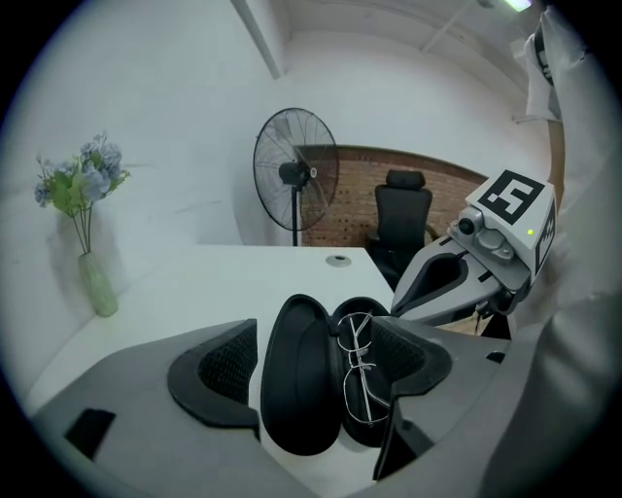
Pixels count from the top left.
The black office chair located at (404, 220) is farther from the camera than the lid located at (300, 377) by 101.1 centimeters.
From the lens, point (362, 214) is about 175.6 centimeters away.
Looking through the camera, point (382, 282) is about 28.5 centimeters away.
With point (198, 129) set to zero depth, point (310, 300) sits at -19.3 centimeters.
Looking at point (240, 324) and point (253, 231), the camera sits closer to point (240, 324).
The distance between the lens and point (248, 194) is 84.3 centimeters.
